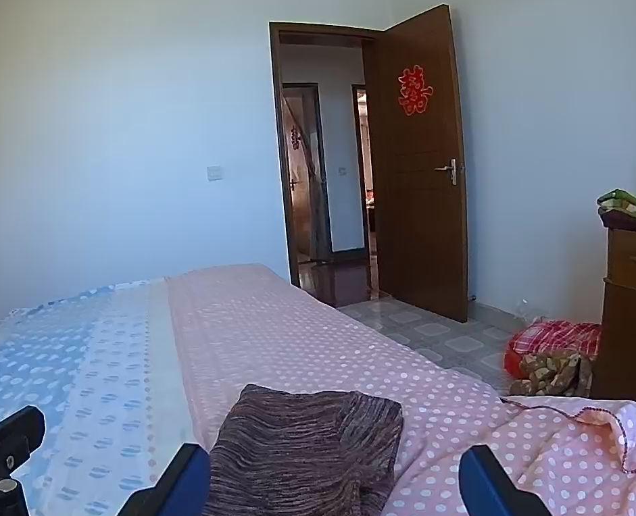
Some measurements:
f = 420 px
the spot at pixel (68, 165)/the spot at pixel (340, 104) farther from lens = spot at pixel (340, 104)
real distance the spot at pixel (409, 504) to the spot at pixel (108, 481) (meters) = 0.35
the spot at pixel (2, 144)/the spot at pixel (108, 481) farther from lens = spot at pixel (2, 144)
